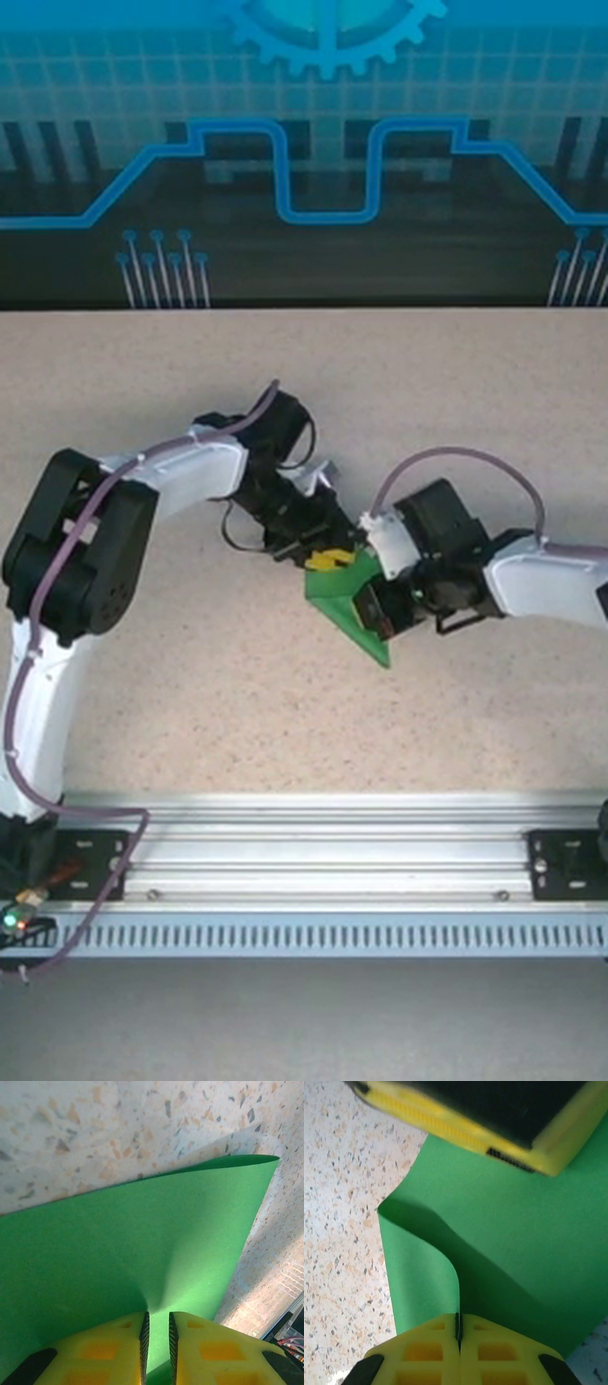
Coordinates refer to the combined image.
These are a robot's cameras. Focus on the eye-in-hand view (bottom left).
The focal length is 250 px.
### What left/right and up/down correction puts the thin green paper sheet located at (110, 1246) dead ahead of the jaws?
Shift 1 cm left and 4 cm up.

